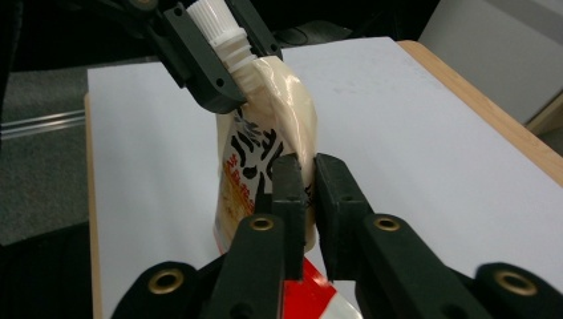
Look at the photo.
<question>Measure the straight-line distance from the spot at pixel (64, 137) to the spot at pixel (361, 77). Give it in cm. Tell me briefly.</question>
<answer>Best guess: 114.9 centimeters.</answer>
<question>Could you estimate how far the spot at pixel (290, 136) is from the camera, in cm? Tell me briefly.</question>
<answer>Close to 9.5 centimeters.</answer>
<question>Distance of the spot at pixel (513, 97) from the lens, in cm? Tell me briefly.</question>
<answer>Roughly 125.9 centimeters from the viewpoint.</answer>
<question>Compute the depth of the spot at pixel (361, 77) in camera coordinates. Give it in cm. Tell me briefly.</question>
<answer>Close to 44.7 centimeters.</answer>
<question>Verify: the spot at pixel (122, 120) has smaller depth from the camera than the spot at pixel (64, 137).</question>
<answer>Yep.</answer>
